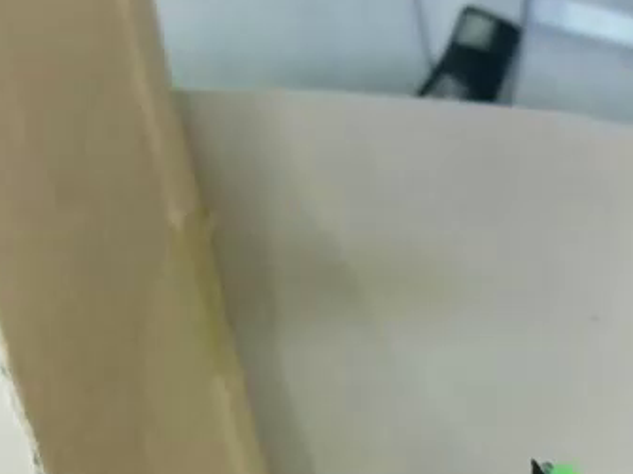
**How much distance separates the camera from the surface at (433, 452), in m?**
The camera's distance to the surface at (433, 452) comes out to 0.319m.

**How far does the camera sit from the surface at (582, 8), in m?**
Along the camera's viewing axis, the surface at (582, 8) is 1.210m out.

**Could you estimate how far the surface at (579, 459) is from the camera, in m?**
The surface at (579, 459) has a depth from the camera of 0.323m.

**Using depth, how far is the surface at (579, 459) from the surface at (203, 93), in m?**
From the surface at (579, 459) to the surface at (203, 93) it is 0.256m.

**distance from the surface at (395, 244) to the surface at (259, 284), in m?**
The surface at (395, 244) and the surface at (259, 284) are 0.064m apart.

